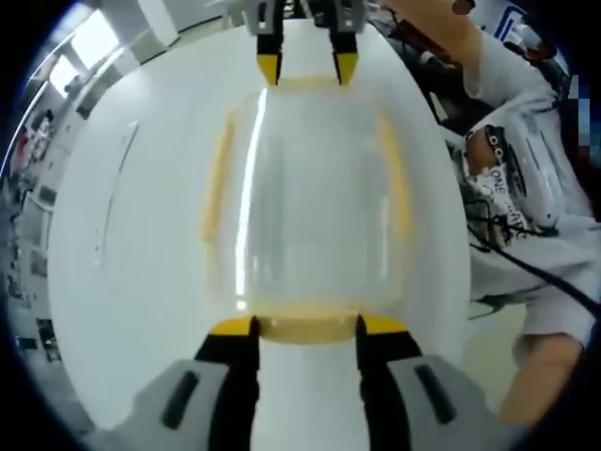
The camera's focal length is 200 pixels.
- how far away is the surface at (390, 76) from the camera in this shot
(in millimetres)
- 267mm
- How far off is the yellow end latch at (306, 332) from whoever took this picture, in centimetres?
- 10.3cm
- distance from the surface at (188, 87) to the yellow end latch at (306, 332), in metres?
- 0.452m
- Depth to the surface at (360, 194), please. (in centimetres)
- 20.8cm
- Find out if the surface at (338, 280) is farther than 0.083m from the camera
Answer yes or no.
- yes
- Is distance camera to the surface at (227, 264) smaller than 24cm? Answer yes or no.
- yes
